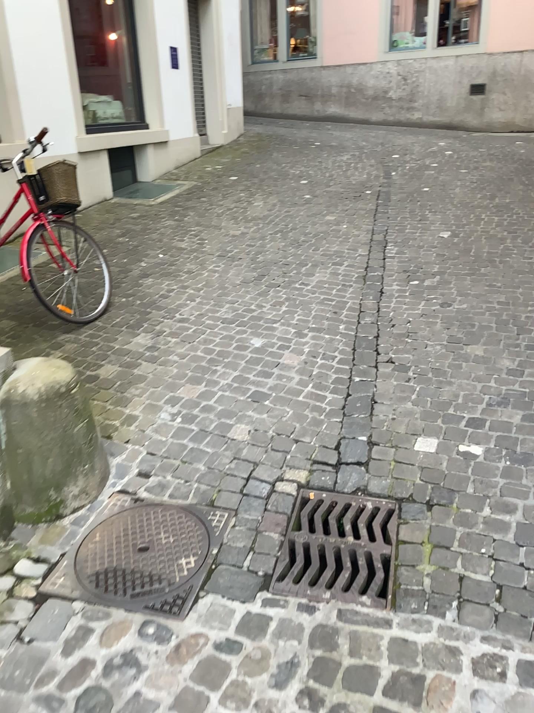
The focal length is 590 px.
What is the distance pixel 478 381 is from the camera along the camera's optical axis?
2959mm

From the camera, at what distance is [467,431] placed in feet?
8.50

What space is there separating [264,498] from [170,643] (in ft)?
2.30

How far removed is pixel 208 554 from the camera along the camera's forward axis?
206 cm

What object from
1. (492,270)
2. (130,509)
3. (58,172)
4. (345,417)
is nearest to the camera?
(130,509)

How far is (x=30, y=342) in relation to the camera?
345 centimetres

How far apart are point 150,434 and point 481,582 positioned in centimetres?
151

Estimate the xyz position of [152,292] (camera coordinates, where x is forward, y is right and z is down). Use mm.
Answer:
(4168, -798, -397)

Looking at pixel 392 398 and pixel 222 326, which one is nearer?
pixel 392 398

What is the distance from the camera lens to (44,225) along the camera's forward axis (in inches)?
140

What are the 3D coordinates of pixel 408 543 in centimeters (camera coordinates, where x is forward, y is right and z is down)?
(206, 50, 68)

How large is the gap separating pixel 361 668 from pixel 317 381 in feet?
5.35

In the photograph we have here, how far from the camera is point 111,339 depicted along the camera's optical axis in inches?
137

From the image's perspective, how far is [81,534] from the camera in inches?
85.0

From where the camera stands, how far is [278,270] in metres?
4.55

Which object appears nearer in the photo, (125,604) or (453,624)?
(453,624)

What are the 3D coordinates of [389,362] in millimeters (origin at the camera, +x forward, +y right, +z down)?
(3242, 679, 74)

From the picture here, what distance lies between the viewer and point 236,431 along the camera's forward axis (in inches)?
107

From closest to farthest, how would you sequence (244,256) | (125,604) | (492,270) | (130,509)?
(125,604) < (130,509) < (492,270) < (244,256)

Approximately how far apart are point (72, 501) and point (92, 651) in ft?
2.26

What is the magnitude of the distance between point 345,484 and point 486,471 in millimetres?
563

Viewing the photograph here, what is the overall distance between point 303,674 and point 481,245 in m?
4.06

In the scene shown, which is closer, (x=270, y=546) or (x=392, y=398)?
(x=270, y=546)
